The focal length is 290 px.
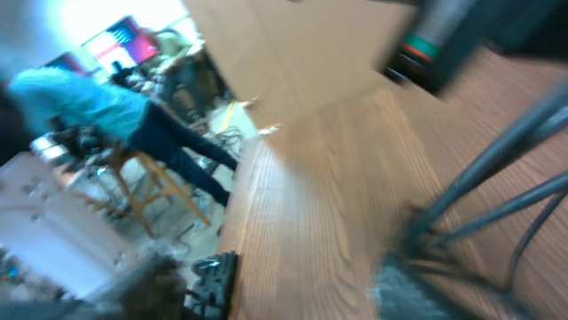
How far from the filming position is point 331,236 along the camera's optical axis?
0.47 m

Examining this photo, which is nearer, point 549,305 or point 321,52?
point 549,305

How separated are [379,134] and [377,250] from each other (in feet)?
0.91

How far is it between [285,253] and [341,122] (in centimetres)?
36.6

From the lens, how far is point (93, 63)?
283.7 centimetres

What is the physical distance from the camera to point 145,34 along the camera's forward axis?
2866 millimetres

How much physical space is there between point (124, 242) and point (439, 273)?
377mm

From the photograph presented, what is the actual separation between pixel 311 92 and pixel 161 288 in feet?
2.40

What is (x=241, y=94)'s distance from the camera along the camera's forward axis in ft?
2.57

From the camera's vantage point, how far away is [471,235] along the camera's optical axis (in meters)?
0.38

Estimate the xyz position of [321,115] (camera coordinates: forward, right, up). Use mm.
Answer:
(781, 109, 117)

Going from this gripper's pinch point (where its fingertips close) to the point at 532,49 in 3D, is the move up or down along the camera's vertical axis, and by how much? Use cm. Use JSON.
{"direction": "up", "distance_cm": 6.7}

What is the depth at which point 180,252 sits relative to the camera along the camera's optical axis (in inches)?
72.83

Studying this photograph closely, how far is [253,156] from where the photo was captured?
783mm

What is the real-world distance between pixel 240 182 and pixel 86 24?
10.680 ft

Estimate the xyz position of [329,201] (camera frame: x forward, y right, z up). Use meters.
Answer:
(0.535, 0.089, -0.079)

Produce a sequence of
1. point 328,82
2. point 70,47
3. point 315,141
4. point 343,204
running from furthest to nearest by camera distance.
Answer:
1. point 70,47
2. point 328,82
3. point 315,141
4. point 343,204

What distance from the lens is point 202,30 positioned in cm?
68.4

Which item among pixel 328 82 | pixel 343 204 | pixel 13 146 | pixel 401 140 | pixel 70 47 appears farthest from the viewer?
pixel 70 47

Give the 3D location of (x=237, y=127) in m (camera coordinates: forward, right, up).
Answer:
(3.073, -0.469, 0.329)

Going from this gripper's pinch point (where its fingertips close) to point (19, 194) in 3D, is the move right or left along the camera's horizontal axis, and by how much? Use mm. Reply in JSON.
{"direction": "left", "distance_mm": 216}

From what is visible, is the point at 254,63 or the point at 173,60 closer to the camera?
the point at 254,63

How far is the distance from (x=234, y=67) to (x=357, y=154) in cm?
38.2

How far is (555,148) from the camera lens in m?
0.42

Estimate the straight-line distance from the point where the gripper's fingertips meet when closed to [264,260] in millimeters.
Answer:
430

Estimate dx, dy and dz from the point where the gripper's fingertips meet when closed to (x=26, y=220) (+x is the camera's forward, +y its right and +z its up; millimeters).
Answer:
(147, -216, -17)

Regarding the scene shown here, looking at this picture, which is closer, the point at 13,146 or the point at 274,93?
the point at 13,146
